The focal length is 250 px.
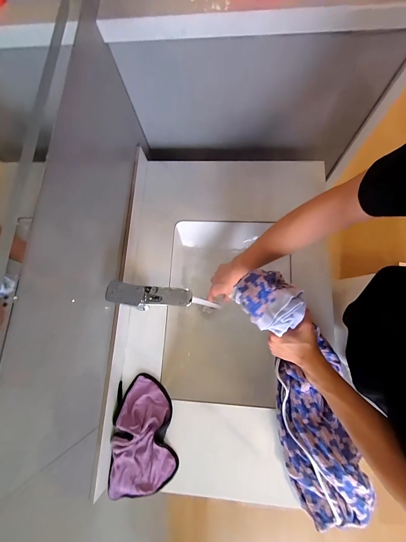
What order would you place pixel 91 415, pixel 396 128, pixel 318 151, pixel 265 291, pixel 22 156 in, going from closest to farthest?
pixel 265 291
pixel 91 415
pixel 318 151
pixel 22 156
pixel 396 128

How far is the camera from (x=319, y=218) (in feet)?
1.335

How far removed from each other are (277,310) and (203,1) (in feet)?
1.881

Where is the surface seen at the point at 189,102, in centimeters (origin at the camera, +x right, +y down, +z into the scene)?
(-3.4, -41.7, 61.8)

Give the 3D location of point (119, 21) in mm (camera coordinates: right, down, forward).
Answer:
(-147, -435, 437)

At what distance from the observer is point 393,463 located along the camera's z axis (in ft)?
1.064

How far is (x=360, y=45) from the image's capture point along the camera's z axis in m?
0.454

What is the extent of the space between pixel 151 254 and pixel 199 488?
0.529m

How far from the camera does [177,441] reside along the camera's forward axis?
54.6 cm

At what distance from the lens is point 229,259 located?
73.8cm

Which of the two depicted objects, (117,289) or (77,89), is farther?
(77,89)

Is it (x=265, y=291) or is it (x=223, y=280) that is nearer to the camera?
(x=265, y=291)

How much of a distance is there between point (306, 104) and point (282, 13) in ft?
0.703

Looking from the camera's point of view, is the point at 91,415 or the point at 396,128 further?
the point at 396,128

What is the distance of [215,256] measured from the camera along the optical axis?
0.735 metres

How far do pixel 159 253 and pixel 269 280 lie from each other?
31.8 centimetres

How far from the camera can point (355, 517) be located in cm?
44.7

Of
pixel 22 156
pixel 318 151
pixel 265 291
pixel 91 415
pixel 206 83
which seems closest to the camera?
pixel 265 291

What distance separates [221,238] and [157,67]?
414 millimetres

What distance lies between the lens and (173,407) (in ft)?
1.826

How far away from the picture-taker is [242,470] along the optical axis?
53.3 cm

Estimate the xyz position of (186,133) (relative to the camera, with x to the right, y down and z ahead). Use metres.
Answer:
(-0.047, -0.390, 0.708)

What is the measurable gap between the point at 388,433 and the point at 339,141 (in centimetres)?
66.6
